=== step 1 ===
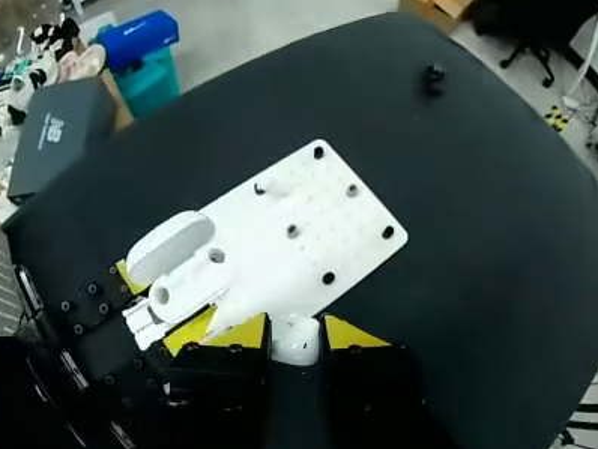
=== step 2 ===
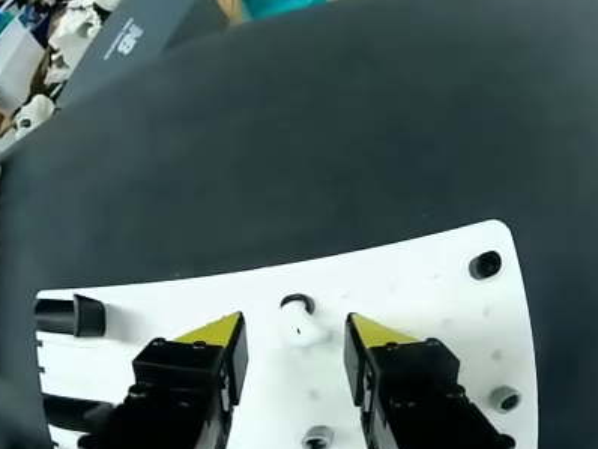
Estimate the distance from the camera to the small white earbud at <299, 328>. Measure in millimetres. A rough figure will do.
118
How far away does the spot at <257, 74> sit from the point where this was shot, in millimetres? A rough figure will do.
187
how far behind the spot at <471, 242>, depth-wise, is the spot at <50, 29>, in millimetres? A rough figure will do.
1345
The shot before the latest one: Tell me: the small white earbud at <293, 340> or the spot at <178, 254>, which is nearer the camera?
small white earbud at <293, 340>
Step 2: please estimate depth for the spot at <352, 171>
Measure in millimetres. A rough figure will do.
154
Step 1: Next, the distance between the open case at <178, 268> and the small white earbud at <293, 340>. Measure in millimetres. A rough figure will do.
67
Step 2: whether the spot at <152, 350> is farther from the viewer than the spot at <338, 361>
no
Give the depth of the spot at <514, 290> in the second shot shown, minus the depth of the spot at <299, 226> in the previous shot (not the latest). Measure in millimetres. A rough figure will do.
-216
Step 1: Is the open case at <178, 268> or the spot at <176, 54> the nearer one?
open case at <178, 268>
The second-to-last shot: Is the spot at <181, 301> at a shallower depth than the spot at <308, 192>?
yes
